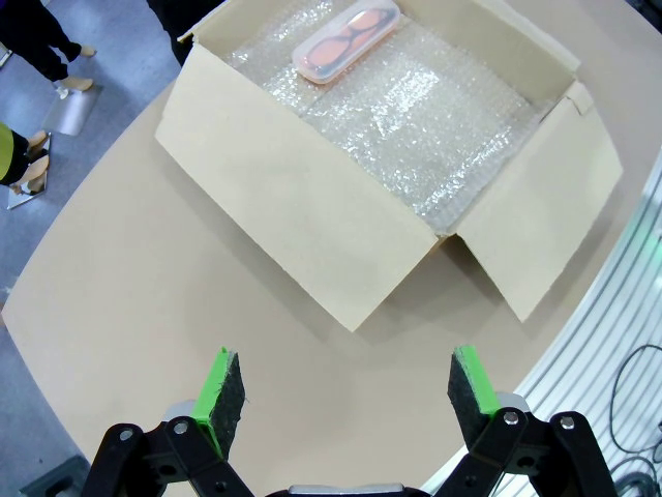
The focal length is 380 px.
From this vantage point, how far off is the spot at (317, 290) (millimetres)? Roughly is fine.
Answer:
353
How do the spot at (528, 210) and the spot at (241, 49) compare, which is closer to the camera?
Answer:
spot at (528, 210)
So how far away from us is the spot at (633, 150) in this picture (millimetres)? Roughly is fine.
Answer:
397
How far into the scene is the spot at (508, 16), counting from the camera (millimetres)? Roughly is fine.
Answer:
337
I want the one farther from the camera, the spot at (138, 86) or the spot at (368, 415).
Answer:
spot at (138, 86)
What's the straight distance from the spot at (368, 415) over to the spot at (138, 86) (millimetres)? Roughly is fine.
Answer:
1833
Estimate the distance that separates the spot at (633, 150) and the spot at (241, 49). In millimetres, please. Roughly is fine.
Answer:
563
